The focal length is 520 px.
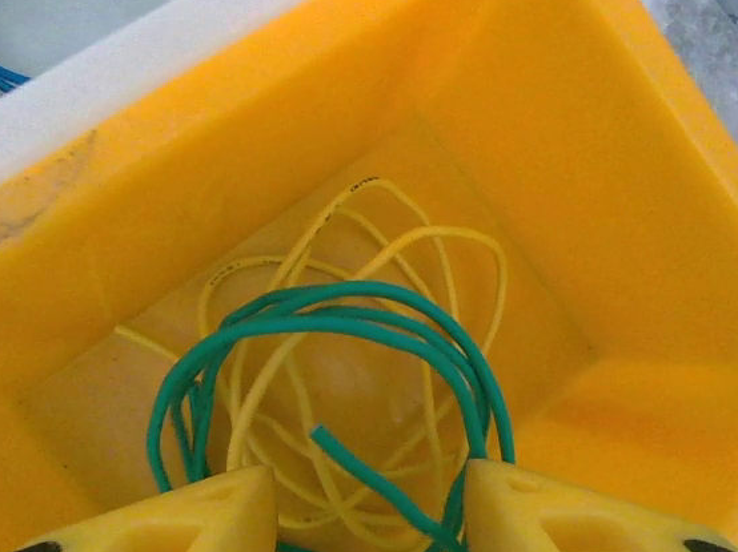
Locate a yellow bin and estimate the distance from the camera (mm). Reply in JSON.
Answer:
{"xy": [578, 170], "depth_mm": 118}

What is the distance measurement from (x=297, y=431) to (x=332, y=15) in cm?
10.5

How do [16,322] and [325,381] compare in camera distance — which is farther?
[325,381]

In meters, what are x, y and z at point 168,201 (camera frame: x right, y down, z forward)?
(-0.035, -0.013, 0.091)

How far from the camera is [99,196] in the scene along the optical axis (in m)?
0.07

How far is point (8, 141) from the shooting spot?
72 mm

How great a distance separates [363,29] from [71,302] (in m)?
0.07

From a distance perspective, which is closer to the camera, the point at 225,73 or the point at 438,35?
the point at 225,73

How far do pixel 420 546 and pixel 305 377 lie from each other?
0.172 ft

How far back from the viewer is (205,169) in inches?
3.56

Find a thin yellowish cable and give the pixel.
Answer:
[460,232]

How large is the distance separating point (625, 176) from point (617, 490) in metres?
0.07

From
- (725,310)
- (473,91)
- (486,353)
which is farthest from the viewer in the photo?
(486,353)

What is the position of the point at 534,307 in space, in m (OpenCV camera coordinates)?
(0.052, 0.010, 0.162)

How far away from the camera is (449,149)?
15.9cm

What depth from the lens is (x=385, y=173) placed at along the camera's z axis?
0.519 feet

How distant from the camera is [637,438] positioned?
0.12 m

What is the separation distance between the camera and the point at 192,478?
0.13 meters

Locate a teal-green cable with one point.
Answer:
(352, 289)

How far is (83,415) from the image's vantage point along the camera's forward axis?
134 millimetres
